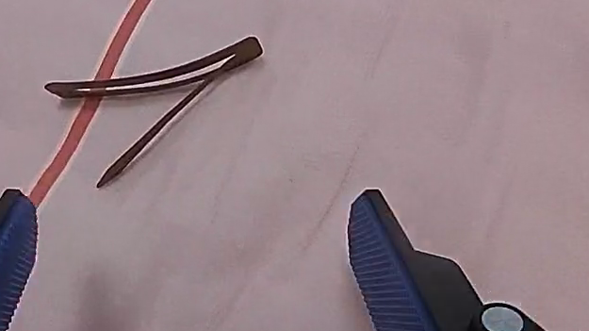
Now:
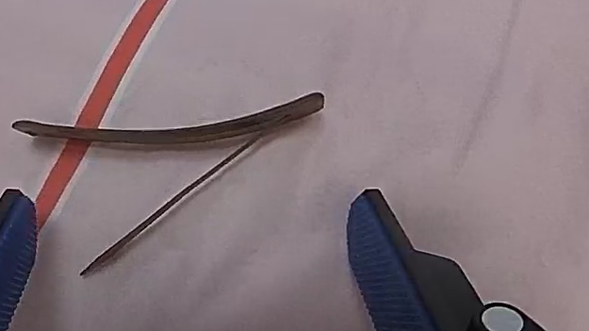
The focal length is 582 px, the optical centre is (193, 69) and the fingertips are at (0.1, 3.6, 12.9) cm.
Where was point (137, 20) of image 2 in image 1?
[132, 10]
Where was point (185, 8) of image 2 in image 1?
[165, 1]
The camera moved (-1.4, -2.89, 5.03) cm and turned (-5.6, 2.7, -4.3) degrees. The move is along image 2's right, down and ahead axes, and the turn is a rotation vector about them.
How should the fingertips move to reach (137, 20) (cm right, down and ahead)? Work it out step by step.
Match in image 1: (132, 10)
Lens distortion: small
Without the rotation = (132, 10) rotated by (5.6, -2.7, 4.3) degrees = (110, -54)
Disparity in y = -54 − 20 = -74 px
Pixels from centre = -54 − 69 = -123 px
Depth = (focal length × move down − pixels from centre × move ahead) / disparity = (582 × (-2.89) − (-123) × 5.03) / (-74) = (-1681.98 − (-618.69)) / (-74) = -1063.29 / (-74) = 14.4 cm
Right of the camera = (x − centre x) × depth / focal length = (137 − 193) × 14.4 / 582 = -1.4 cm
Down from the camera = (y − centre y) × depth / focal length = (20 − 69) × 14.4 / 582 = -1.2 cm
From the fingertips = (right, down, depth) − fingertips = (-1.4, -1.2, 14.4) − (0.1, 3.6, 12.9) = (-1.5, -4.8, 1.5) cm
Between the fingers? no
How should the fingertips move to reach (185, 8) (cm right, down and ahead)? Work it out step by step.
Match in image 1: (165, 1)
Lens distortion: small
Without the rotation = (165, 1) rotated by (5.6, -2.7, 4.3) degrees = (144, -61)
Disparity in y = -61 − 8 = -69 px
Pixels from centre = -61 − 69 = -130 px
Depth = (focal length × move down − pixels from centre × move ahead) / disparity = (582 × (-2.89) − (-130) × 5.03) / (-69) = (-1681.98 − (-653.9)) / (-69) = -1028.08 / (-69) = 14.9 cm
Right of the camera = (x − centre x) × depth / focal length = (185 − 193) × 14.9 / 582 = -0.2 cm
Down from the camera = (y − centre y) × depth / focal length = (8 − 69) × 14.9 / 582 = -1.6 cm
From the fingertips = (right, down, depth) − fingertips = (-0.2, -1.6, 14.9) − (0.1, 3.6, 12.9) = (-0.3, -5.2, 2.0) cm
Between the fingers? no
